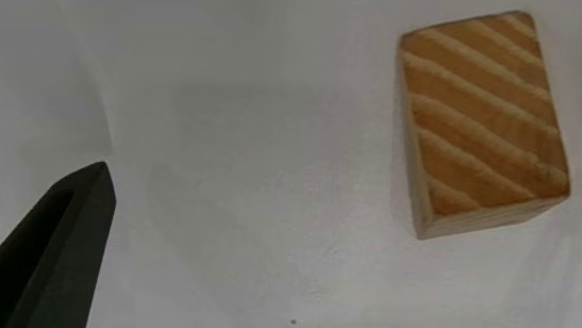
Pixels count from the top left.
the spot at pixel <420, 214> camera depth: 5 in
the spot at pixel <144, 84> camera depth: 5 in
the spot at pixel <94, 6> camera depth: 5 in
